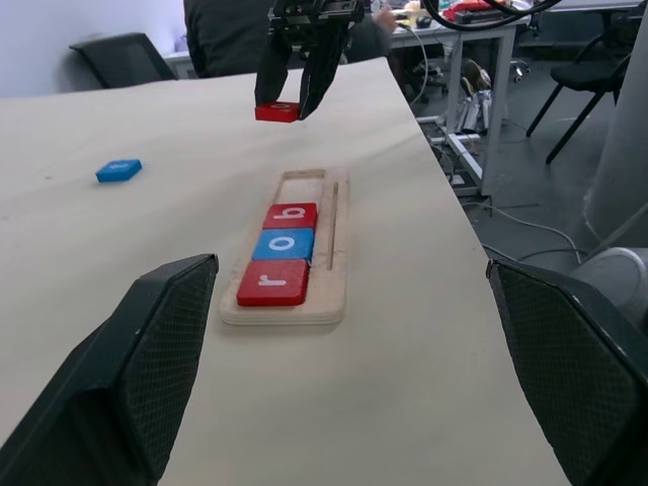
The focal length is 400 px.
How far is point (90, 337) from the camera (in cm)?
6.5
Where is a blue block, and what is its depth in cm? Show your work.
Position in the image: (277, 243)
Endpoints: (257, 244), (313, 244)
Span in the image = 313 - 257 = 56 px
True span: about 3.1 cm
Distance from the camera = focal length * true span / span in the image = 400 * 3.1 / 56 = 22.1 cm
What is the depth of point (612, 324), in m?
0.066
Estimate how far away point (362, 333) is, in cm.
18.3
